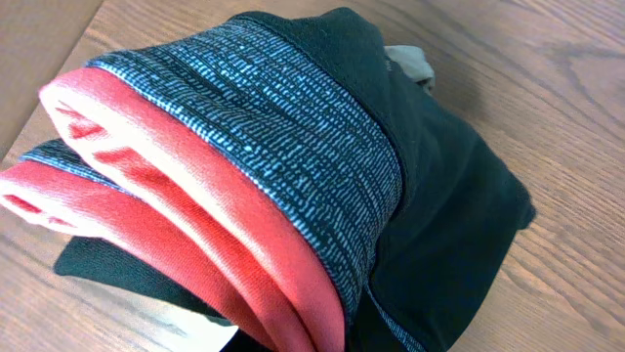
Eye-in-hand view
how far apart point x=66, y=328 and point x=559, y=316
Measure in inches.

21.8 in

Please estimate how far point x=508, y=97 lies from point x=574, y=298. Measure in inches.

9.1 in

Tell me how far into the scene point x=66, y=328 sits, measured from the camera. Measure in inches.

14.5 in

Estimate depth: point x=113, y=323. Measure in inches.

14.4 in

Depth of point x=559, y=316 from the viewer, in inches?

13.2 in

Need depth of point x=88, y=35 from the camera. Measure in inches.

15.7 in

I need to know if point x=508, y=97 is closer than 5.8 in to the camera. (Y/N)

N

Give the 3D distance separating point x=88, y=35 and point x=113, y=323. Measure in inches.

14.0 in

